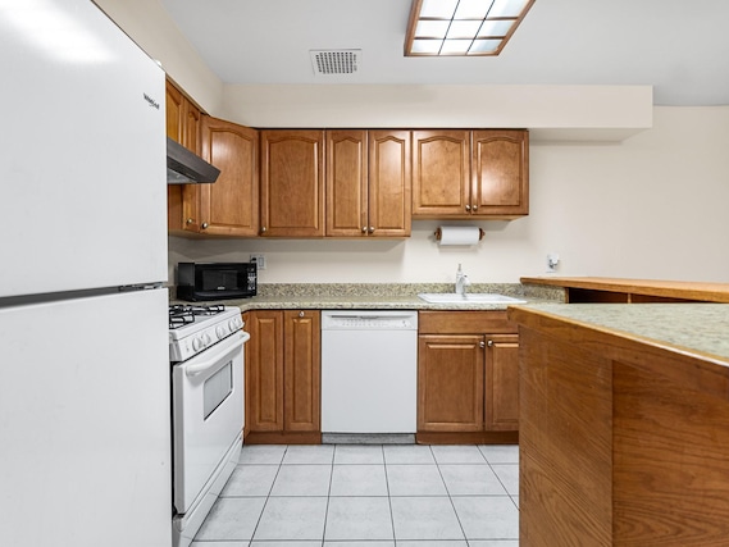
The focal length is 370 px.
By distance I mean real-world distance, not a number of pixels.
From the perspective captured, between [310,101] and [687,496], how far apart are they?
2.64 meters

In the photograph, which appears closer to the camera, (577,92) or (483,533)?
(483,533)

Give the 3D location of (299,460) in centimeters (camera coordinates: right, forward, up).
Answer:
(-38, 207, -107)

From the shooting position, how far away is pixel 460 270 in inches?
111

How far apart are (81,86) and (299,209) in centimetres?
184

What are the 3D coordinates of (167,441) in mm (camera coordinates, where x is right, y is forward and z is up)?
(-555, 1006, -471)

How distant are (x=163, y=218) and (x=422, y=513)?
5.23 ft

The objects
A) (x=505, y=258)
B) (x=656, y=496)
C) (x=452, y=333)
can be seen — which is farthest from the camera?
(x=505, y=258)

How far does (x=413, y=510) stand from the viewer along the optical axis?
5.39ft

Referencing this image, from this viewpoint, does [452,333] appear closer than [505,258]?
Yes

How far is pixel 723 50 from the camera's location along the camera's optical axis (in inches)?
90.2

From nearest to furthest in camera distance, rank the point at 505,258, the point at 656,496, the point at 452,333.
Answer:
the point at 656,496 → the point at 452,333 → the point at 505,258

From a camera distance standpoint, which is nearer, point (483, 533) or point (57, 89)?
point (57, 89)

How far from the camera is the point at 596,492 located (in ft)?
1.79

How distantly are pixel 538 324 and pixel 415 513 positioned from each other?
1.37m

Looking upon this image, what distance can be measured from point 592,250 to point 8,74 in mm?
3358

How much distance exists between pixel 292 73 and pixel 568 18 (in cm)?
162

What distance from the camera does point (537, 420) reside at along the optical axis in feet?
2.40

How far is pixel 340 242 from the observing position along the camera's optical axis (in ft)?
9.20

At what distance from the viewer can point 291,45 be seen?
214 centimetres

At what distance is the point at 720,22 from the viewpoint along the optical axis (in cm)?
204

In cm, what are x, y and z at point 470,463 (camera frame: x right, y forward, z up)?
(59, 207, -106)

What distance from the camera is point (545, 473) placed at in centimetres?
70
